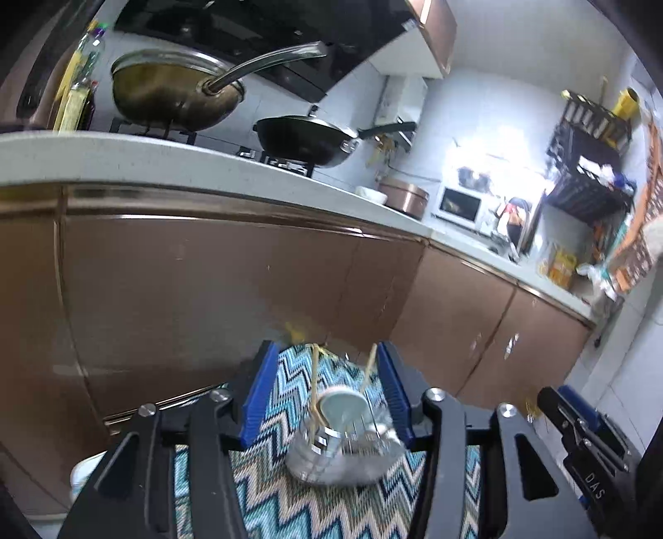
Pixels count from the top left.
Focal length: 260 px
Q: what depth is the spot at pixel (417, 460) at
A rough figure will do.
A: About 0.32m
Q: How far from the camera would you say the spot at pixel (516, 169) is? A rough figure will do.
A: About 1.18m
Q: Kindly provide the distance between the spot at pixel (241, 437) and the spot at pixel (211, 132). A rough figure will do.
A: About 0.92m
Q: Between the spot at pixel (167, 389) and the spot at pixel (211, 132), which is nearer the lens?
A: The spot at pixel (167, 389)
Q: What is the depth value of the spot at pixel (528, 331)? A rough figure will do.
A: About 0.81m
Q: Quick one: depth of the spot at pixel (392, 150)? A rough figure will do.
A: About 1.55m
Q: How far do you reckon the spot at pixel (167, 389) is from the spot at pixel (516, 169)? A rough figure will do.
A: About 1.91m
